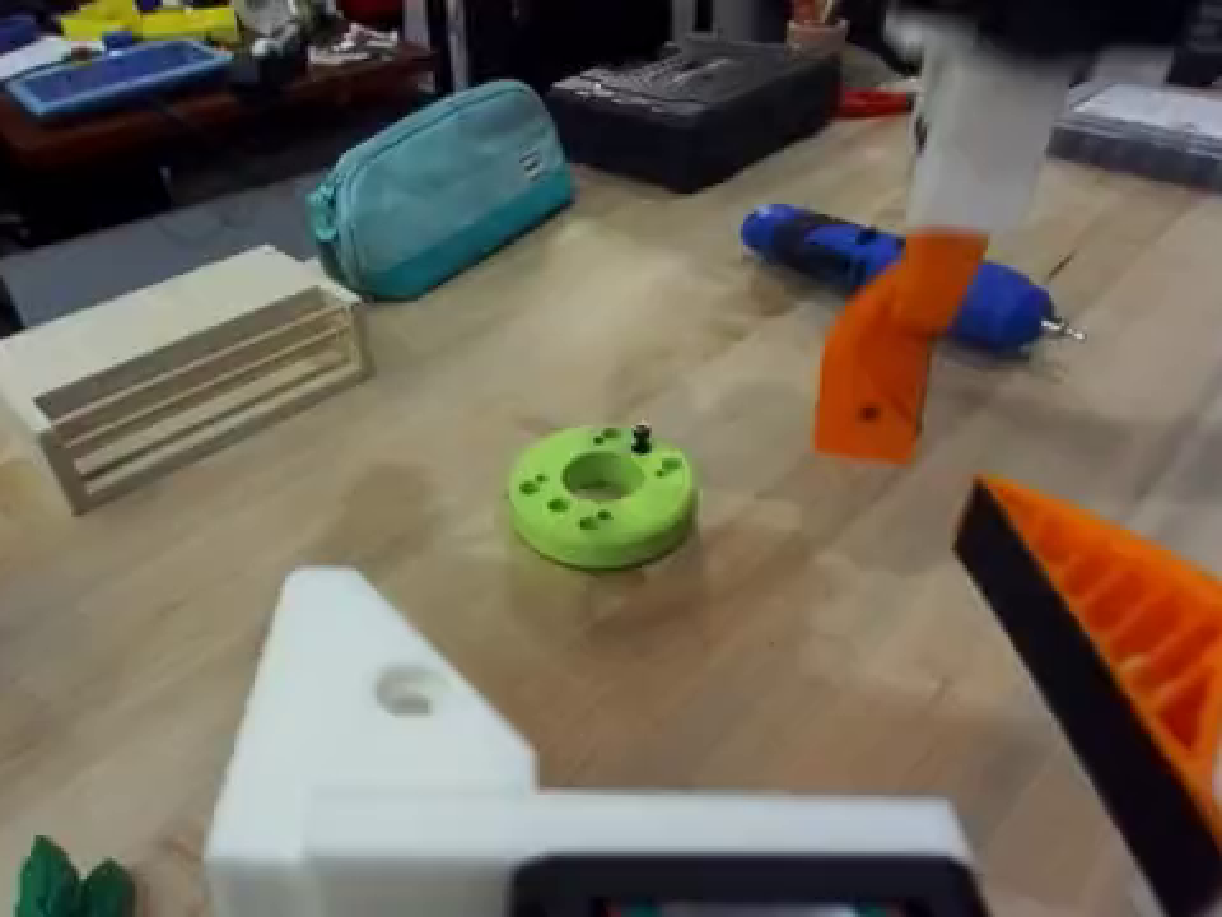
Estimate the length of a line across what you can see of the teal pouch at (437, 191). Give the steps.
True size ≈ 10.7 cm
Endpoints: (397, 122), (477, 261)
Size in pixels = sqrt((477 - 397)^2 + (261 - 122)^2) = 160 px
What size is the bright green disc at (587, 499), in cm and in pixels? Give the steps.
True size ≈ 8.5 cm
Endpoints: (510, 499), (696, 499)
Size in pixels = 696 - 510 = 186 px
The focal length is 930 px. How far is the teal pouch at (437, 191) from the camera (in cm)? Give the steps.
Depth = focal length * true size / size in pixels = 930 * 10.7 / 160 = 62.2 cm
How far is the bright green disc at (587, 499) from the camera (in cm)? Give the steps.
Depth = focal length * true size / size in pixels = 930 * 8.5 / 186 = 42.5 cm
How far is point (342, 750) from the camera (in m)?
0.103
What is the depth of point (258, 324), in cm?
52.6
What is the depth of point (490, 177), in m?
0.675
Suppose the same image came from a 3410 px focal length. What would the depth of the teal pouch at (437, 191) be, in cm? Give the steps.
Depth = focal length * true size / size in pixels = 3410 * 10.7 / 160 = 228.0 cm
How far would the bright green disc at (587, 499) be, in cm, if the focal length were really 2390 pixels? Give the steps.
Depth = focal length * true size / size in pixels = 2390 * 8.5 / 186 = 109.2 cm
